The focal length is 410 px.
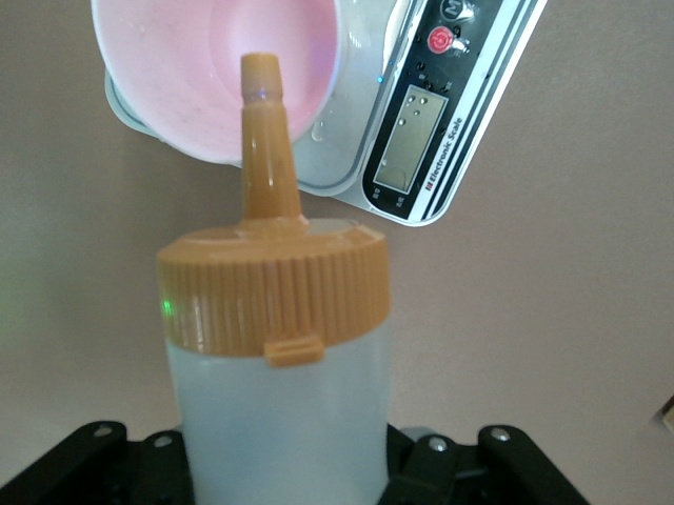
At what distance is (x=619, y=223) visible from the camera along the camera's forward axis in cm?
23.7

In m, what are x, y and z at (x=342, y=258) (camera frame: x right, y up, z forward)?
(0.002, -0.002, 0.250)

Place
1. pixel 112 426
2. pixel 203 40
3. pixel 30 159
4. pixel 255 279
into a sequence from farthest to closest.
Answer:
pixel 30 159 > pixel 203 40 > pixel 112 426 > pixel 255 279

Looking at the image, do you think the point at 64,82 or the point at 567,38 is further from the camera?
the point at 64,82

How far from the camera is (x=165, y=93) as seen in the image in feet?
0.460

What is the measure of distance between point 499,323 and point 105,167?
29.1 centimetres

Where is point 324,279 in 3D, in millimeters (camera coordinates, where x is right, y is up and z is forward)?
(-3, -5, 77)

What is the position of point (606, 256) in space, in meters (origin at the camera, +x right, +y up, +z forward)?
(0.162, -0.001, 0.246)

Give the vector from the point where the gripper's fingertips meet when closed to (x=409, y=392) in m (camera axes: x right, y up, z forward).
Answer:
(0.064, -0.047, 0.150)

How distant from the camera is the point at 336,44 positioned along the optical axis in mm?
185

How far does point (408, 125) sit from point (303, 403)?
174mm

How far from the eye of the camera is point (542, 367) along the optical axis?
0.285m

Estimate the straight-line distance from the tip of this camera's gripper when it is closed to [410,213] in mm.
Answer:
122

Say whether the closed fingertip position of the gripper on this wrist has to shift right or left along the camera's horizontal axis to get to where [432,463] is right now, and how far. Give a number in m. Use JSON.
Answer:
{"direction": "right", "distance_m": 0.034}

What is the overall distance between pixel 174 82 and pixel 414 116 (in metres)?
0.120

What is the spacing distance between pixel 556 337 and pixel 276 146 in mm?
223

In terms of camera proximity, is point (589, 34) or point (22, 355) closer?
point (589, 34)

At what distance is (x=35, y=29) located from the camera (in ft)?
0.819

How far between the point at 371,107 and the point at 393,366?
190 mm

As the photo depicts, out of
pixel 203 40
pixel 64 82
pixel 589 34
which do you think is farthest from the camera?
pixel 64 82

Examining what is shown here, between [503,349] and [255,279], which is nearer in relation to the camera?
[255,279]

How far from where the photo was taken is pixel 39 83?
26.3 centimetres

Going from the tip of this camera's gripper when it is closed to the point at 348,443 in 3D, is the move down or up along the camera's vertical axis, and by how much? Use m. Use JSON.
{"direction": "up", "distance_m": 0.018}

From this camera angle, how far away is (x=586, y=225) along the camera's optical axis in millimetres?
241

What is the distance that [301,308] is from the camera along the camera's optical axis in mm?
74

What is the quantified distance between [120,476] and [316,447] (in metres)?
0.054

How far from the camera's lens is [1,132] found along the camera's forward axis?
282 mm
